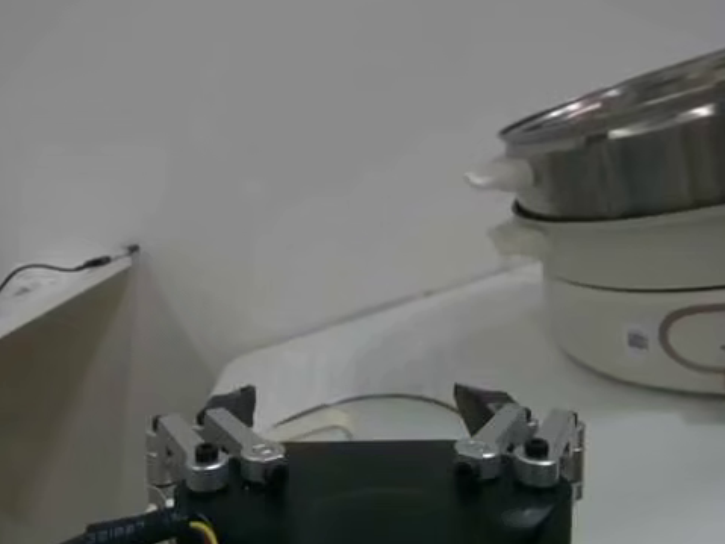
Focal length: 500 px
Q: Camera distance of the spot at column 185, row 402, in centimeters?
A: 82.8 cm
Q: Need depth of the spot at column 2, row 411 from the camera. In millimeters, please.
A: 834 mm
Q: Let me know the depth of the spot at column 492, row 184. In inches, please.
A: 16.9 in
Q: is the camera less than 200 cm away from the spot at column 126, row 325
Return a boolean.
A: true
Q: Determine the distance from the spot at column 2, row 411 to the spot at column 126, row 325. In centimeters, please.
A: 30.0 cm
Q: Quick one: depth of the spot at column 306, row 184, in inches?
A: 29.1 in
